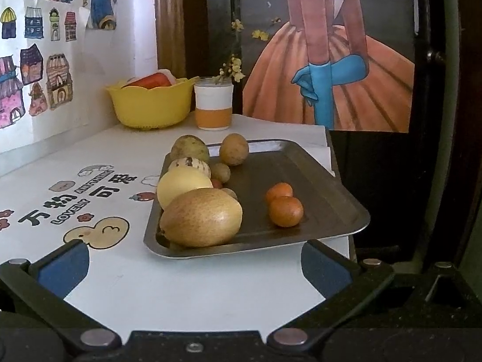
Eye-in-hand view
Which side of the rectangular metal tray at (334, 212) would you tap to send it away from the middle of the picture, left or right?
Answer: left
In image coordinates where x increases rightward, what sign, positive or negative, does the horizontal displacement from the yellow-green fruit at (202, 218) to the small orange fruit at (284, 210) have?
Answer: positive
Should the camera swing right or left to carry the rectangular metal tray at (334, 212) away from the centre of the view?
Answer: left
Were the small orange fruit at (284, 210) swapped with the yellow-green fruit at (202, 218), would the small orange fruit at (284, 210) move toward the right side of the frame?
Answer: no
